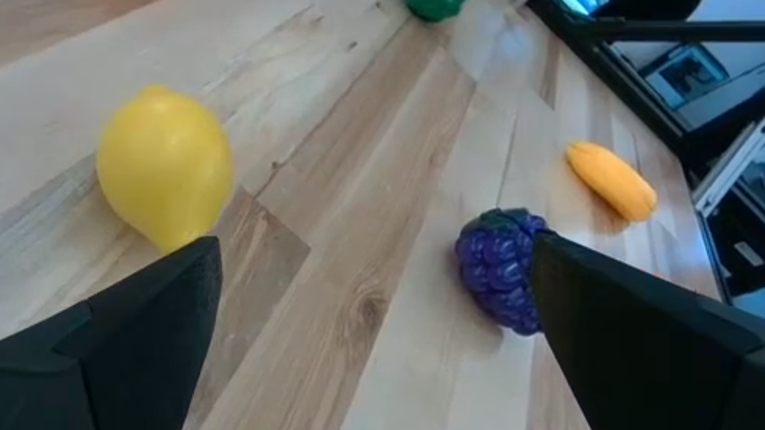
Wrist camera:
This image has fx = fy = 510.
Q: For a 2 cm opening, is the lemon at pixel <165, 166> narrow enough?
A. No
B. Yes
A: A. No
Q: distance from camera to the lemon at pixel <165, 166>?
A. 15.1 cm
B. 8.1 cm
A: A. 15.1 cm
